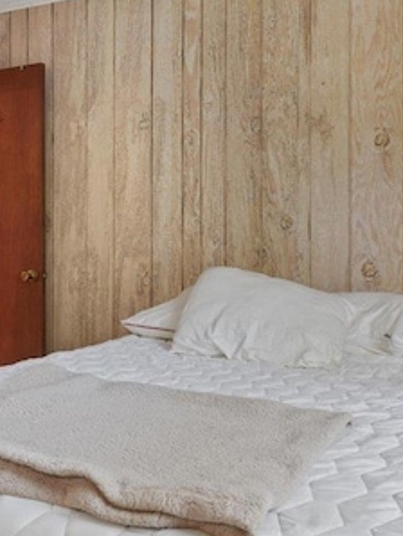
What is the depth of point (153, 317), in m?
2.764
